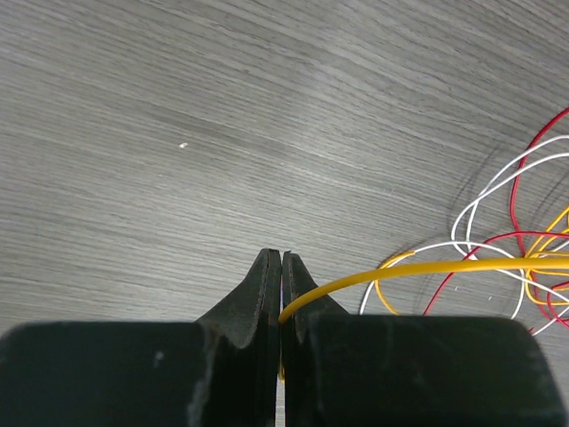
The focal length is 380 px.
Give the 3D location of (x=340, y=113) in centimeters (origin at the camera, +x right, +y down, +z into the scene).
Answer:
(2.6, -4.7, 17.7)

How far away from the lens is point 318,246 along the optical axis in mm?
217

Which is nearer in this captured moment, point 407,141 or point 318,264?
point 407,141

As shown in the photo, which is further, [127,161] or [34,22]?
[127,161]

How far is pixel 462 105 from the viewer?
185mm

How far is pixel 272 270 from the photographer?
11.5 cm

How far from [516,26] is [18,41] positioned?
20.8cm

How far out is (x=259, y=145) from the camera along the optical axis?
17.8cm

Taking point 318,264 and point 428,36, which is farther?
point 318,264

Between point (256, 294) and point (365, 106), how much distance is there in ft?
0.385

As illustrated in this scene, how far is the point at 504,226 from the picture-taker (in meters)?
0.235

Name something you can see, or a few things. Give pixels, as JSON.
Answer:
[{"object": "yellow-orange cable", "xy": [431, 266]}]

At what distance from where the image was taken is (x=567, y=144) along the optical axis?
0.210 meters

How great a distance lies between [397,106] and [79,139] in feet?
0.477

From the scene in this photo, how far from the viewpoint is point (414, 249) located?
232 millimetres

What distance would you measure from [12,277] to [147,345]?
20.6cm

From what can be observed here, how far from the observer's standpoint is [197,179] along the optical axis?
18.2 centimetres

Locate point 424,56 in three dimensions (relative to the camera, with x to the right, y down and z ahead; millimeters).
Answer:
(64, -71, 169)
